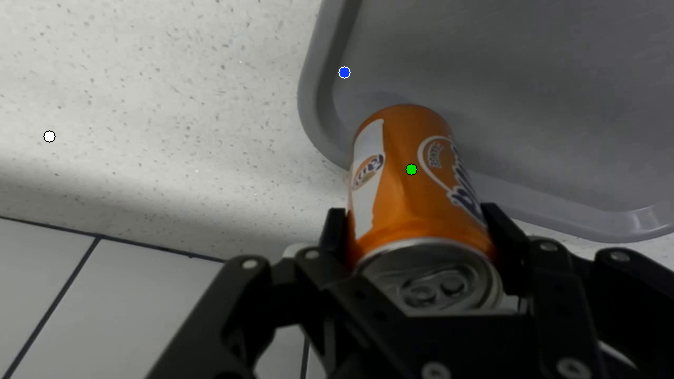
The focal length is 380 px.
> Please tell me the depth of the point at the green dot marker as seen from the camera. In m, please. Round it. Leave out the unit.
0.15
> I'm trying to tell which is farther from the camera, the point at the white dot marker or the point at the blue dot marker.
point at the white dot marker
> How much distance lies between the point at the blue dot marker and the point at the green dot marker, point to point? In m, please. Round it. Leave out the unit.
0.10
